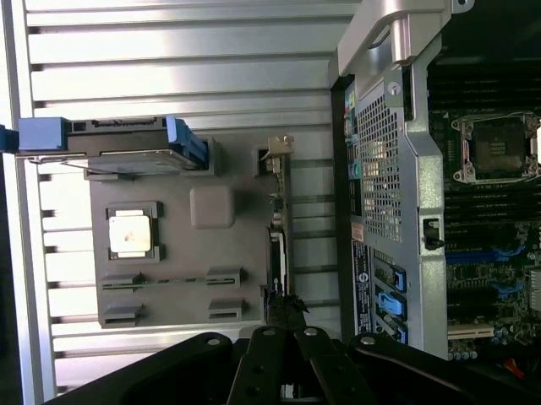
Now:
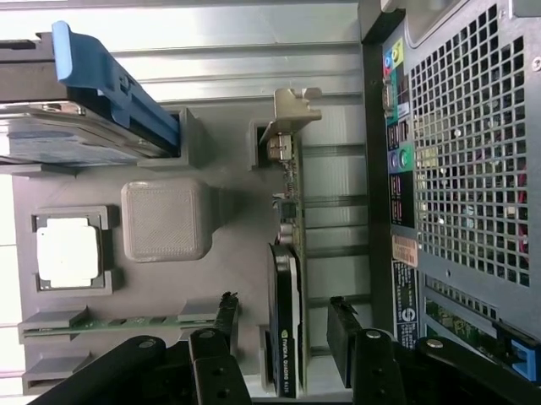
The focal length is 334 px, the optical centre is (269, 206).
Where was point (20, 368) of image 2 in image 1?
[93, 315]
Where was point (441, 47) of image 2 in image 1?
[370, 105]
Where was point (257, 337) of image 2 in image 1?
[258, 294]
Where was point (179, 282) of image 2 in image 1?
[204, 255]
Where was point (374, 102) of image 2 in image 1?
[339, 131]
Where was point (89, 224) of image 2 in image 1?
[144, 214]
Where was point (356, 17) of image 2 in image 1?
[327, 71]
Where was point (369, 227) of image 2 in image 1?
[336, 217]
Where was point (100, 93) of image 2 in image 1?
[182, 144]
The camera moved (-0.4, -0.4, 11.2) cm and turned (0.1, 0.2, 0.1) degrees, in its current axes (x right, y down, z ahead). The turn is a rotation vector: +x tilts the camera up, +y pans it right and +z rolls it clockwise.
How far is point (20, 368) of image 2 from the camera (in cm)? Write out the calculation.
Same point in image 1: (93, 315)
Lens distortion: small
Corrected for the turn = (93, 315) rotated by (-0.1, -0.2, -0.1) degrees = (92, 316)
Disparity in x = 92 - 20 = 72 px
Pixels from centre = 92 - 269 = -177 px
Depth = (focal length * move right - pixels from centre * move ahead) / disparity = (334 * (-0.4) - (-177) * 11.2) / 72 = (-133.6 - (-1982.4)) / 72 = 1848.8 / 72 = 25.7 cm
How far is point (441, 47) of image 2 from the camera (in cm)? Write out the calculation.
Same point in image 1: (370, 105)
Lens distortion: small
Corrected for the turn = (370, 105) rotated by (-0.1, -0.2, -0.1) degrees = (369, 106)
Disparity in x = 369 - 441 = -72 px
Pixels from centre = 369 - 269 = 100 px
Depth = (focal length * move right - pixels from centre * move ahead) / disparity = (334 * (-0.4) - 100 * 11.2) / (-72) = (-133.6 - 1120) / (-72) = -1253.6 / (-72) = 17.4 cm
